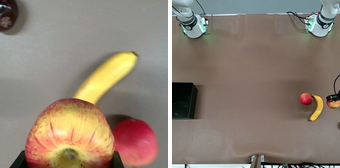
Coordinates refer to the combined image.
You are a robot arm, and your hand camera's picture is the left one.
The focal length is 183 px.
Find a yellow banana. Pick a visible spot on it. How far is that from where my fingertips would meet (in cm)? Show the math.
Where the fingertips would meet: pixel (69, 164), depth: about 16.4 cm
Yellow banana: pixel (105, 76), depth: about 29.1 cm
Ahead = object depth - fingertip depth = 29.1 - 16.4 = 12.7 cm
Right of the fingertips: about 4.9 cm
Down from the fingertips: about -9.4 cm
Total distance = sqrt(ahead^2 + right^2 + down^2) = sqrt(12.7^2 + 4.9^2 + (-9.4)^2) = 16.5 cm
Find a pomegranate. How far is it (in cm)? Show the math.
Pixel: (134, 142)
Edge pixels: (133, 119), (138, 166)
Size in the image = sqrt((138 - 133)^2 + (166 - 119)^2) = 47 px
Physical size: about 7.6 cm
Distance from the camera = focal length * physical size / size in the image = 183 * 7.6 / 47 = 29.6 cm
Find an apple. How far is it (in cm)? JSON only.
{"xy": [69, 147], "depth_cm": 12.7}
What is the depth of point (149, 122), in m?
0.35
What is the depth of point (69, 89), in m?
0.33
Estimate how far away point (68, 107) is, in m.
0.14
